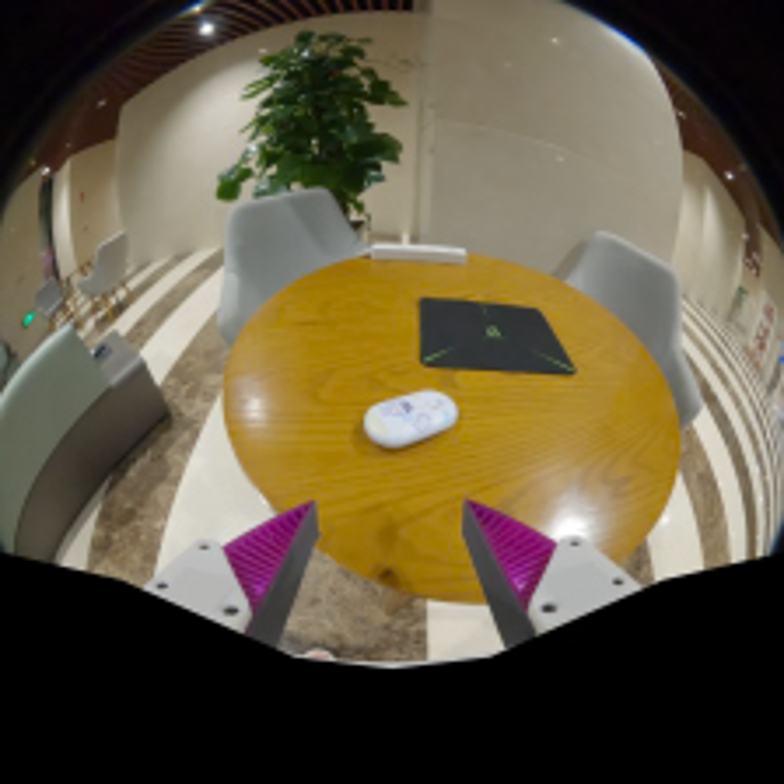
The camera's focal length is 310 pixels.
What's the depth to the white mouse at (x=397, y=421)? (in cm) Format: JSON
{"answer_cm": 31.5}
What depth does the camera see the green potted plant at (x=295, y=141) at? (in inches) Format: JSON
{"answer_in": 43.7}
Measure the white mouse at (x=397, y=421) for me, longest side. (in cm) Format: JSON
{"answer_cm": 10.3}
